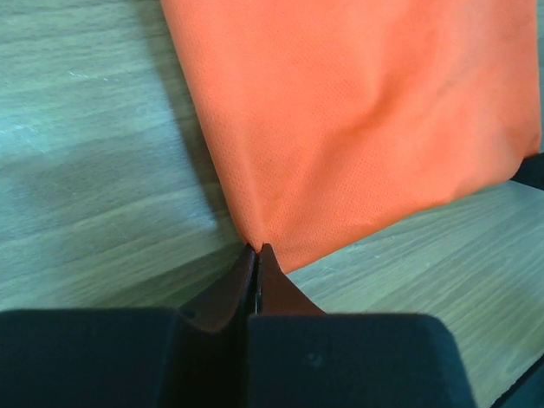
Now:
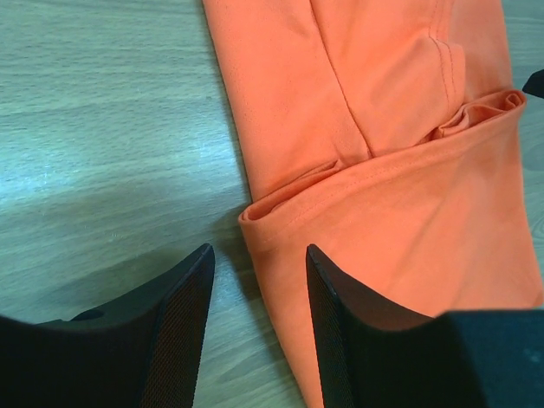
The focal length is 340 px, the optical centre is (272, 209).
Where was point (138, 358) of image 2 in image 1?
on the gripper
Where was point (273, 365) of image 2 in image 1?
hidden
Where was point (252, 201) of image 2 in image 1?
moved
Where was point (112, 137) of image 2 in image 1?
out of view
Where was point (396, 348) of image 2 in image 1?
on the gripper
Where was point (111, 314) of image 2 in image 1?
on the gripper
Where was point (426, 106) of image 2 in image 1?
out of view
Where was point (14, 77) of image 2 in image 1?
out of view
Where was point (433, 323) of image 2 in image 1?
on the gripper
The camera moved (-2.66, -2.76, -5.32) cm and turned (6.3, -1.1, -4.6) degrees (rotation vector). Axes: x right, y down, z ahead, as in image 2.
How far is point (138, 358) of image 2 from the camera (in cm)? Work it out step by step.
Same point in image 1: it moves with the camera, so can't triangulate
Depth by eye: about 6.8 cm
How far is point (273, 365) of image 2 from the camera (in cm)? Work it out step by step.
Same point in image 1: hidden, so can't triangulate
Depth by eye: about 19.6 cm
